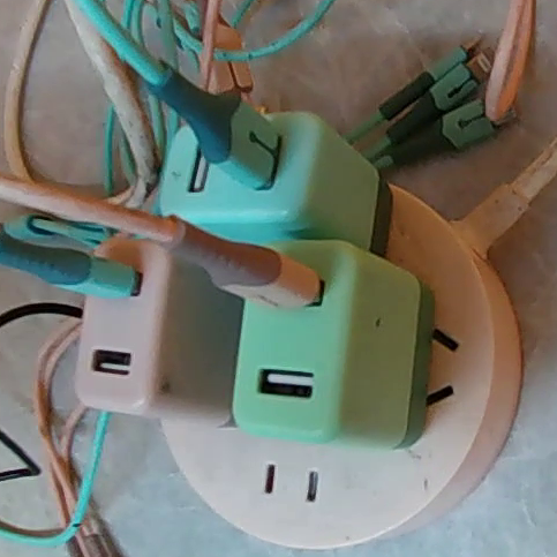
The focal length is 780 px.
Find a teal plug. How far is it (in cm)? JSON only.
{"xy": [333, 370], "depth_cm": 14.6}
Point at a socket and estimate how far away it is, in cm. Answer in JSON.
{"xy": [292, 494], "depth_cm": 19.1}
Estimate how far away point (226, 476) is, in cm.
20.1
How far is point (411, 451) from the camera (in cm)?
18.2
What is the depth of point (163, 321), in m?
0.164
